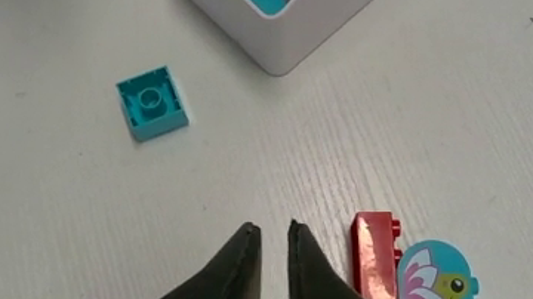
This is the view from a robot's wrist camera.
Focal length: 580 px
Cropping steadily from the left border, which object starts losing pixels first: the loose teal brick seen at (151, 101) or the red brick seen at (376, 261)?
the loose teal brick

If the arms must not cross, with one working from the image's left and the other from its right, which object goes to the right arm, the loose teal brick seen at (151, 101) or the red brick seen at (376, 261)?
the red brick

